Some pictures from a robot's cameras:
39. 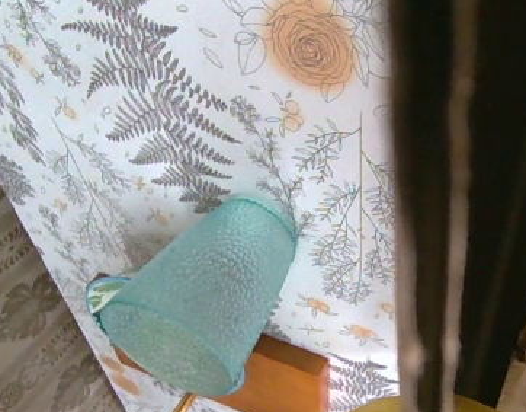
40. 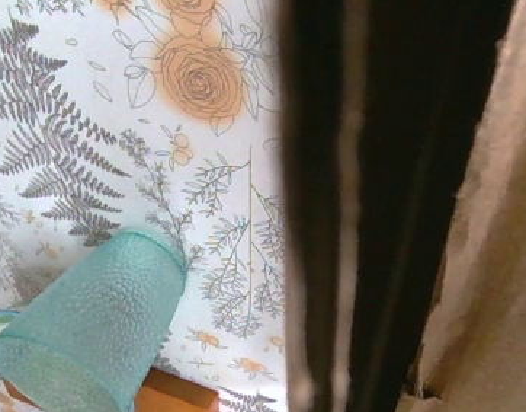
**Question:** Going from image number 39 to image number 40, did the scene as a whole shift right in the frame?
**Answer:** No.

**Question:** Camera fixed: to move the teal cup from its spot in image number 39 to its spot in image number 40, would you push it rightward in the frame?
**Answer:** No.

